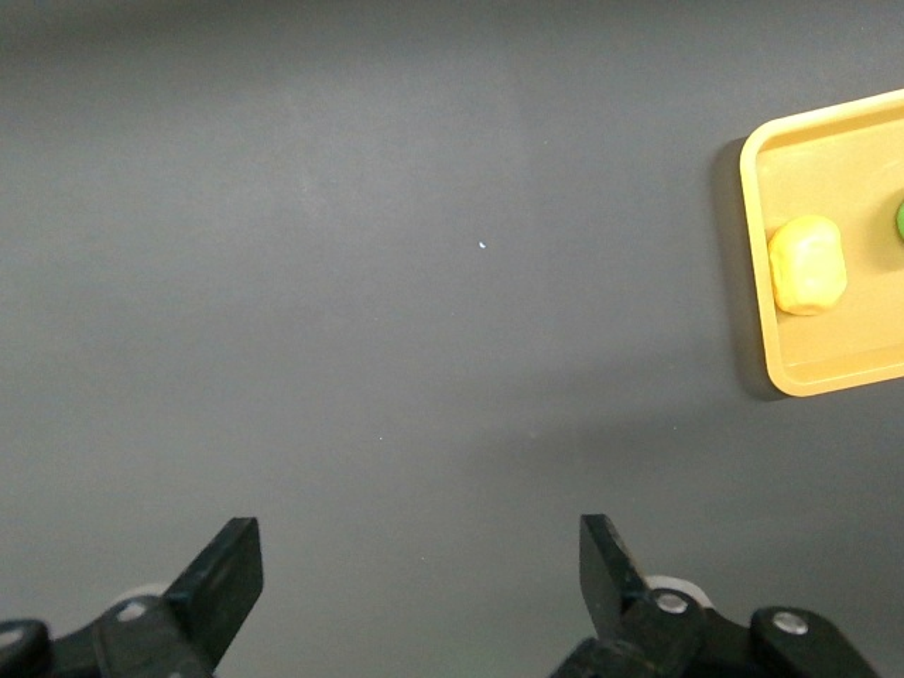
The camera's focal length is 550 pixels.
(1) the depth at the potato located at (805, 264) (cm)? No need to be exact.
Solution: 48 centimetres
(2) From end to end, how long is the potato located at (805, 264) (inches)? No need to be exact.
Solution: 4 inches
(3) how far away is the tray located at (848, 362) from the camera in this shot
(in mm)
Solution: 541 millimetres
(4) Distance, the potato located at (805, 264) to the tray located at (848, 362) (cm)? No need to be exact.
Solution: 13 centimetres
